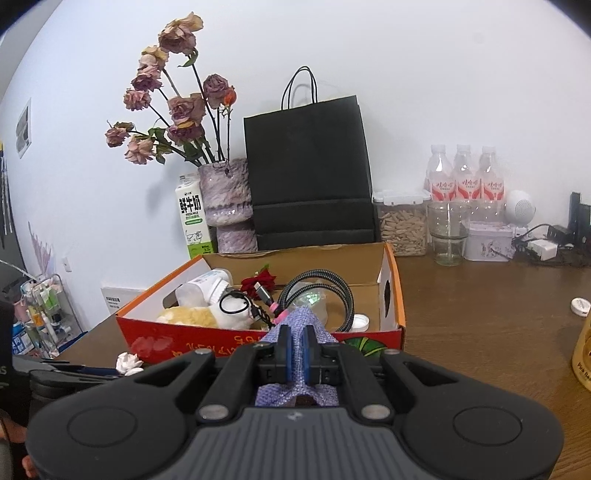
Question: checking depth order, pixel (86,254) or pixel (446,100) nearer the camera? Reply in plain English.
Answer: Pixel (446,100), by the look of it.

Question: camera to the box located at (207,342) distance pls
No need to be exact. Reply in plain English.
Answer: About 25 cm from the camera.

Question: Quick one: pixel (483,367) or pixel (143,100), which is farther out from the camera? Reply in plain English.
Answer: Looks like pixel (143,100).

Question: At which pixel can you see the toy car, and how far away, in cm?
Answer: No toy car in view, so I can't say.

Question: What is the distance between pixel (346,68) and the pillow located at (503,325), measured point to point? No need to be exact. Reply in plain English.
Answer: This image doesn't seem to have a pillow in it.

